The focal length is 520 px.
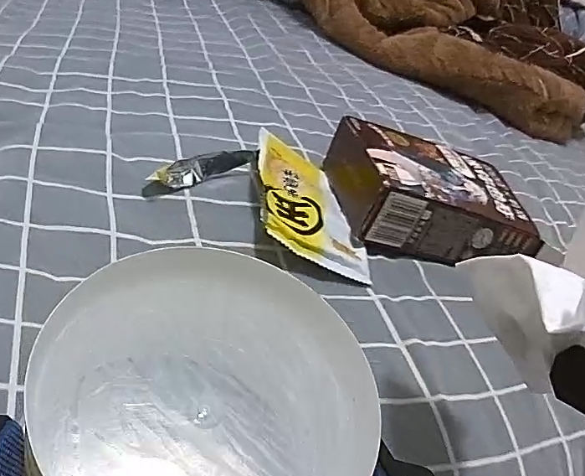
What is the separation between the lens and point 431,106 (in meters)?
0.650

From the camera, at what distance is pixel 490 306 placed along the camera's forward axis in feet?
0.558

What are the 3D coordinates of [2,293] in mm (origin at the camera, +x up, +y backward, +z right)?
(-24, -210, -134)

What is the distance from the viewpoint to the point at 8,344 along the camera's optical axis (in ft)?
0.623

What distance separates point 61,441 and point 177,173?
10.51 inches

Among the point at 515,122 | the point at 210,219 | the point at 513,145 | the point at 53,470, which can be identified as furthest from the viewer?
the point at 515,122

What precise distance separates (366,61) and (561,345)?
65.0cm

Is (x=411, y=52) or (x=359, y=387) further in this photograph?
(x=411, y=52)

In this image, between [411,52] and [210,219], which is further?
[411,52]

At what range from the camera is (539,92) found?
2.195 feet

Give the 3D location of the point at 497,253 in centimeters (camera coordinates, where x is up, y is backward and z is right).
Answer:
(-0.8, -35.8, 15.2)

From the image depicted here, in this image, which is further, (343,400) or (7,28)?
(7,28)

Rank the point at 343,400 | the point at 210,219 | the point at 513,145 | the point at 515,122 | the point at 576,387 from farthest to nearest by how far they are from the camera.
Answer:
1. the point at 515,122
2. the point at 513,145
3. the point at 210,219
4. the point at 576,387
5. the point at 343,400

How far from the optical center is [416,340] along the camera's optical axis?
0.917 ft

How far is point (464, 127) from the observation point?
62.2 cm

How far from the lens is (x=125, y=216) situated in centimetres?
28.8

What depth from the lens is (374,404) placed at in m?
0.090

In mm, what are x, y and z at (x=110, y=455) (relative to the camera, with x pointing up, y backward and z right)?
(-32, -68, -26)

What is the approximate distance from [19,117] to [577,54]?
2.728ft

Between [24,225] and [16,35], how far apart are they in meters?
0.329

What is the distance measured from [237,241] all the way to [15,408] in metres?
0.165

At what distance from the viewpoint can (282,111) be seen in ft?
1.516
